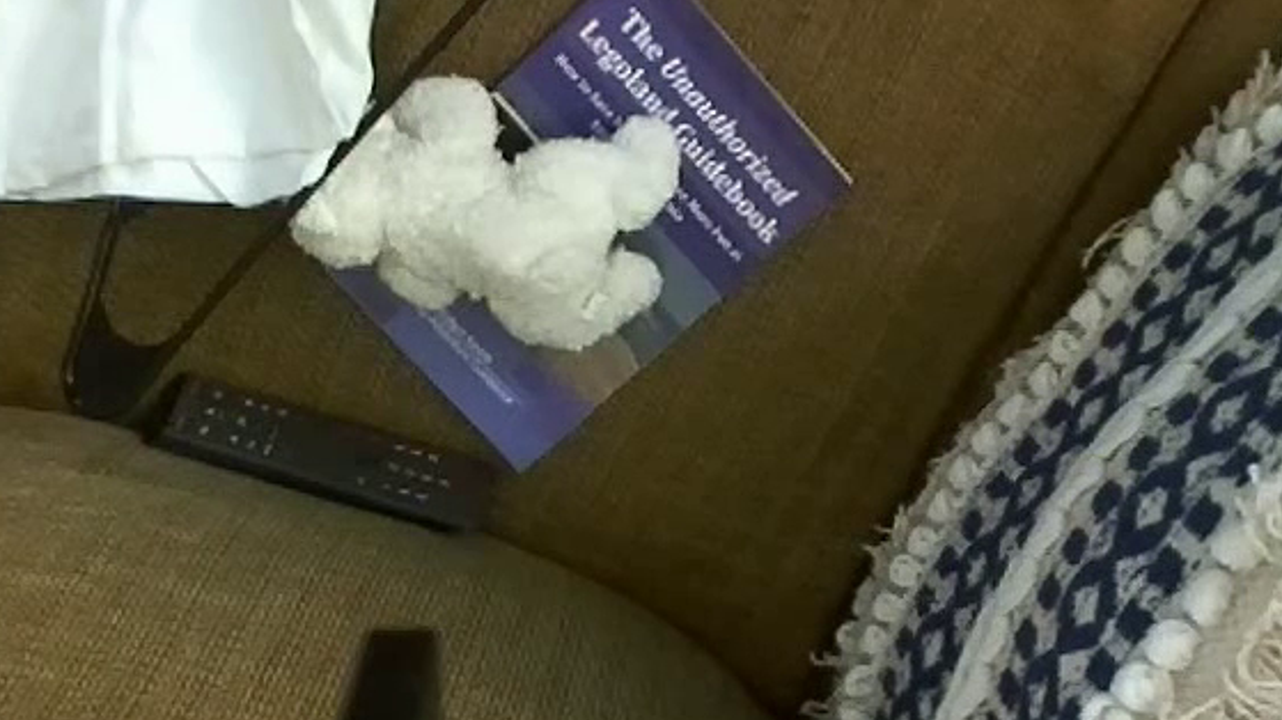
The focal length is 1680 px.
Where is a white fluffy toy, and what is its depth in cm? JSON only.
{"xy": [526, 228], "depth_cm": 79.3}
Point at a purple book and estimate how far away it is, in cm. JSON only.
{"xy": [730, 124], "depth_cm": 83.0}
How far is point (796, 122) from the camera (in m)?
0.83
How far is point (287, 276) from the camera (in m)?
0.90
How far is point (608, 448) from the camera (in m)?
0.90
